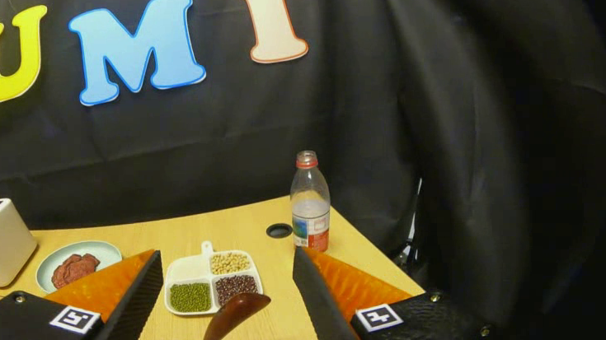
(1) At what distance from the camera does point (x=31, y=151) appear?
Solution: around 46.7 cm
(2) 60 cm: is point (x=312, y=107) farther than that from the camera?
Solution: yes
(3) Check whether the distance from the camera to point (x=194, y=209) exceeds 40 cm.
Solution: yes
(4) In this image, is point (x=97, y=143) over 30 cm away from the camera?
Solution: yes
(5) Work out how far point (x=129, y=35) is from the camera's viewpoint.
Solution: around 49.4 cm
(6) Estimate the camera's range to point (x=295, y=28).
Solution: around 63.9 cm
